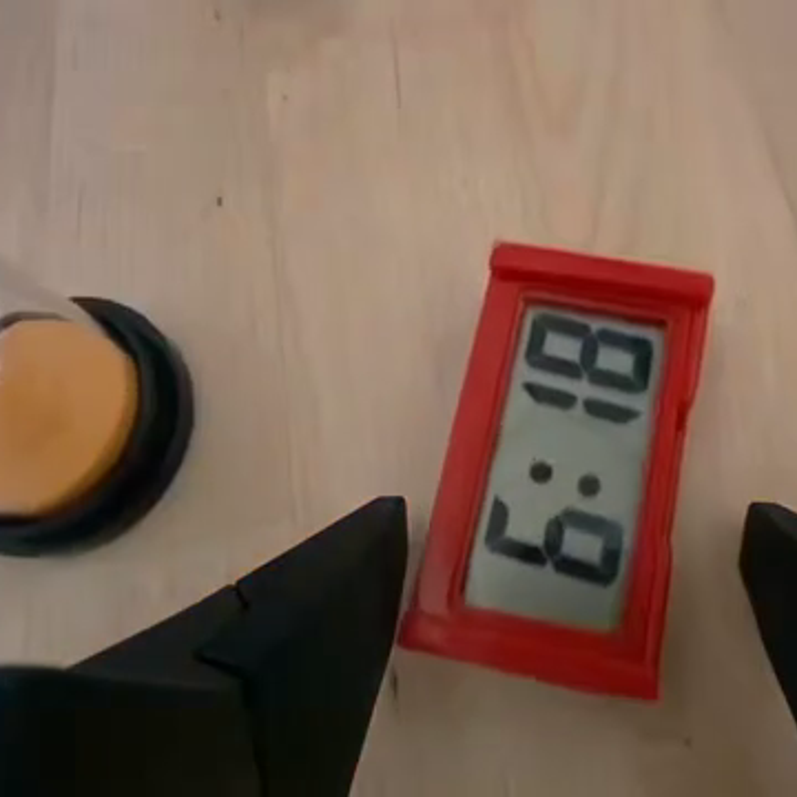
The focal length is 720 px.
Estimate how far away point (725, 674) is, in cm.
10.4
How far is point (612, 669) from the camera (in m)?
0.093
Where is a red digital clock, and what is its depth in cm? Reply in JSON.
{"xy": [572, 470], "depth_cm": 10.3}
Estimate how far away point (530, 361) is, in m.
0.108
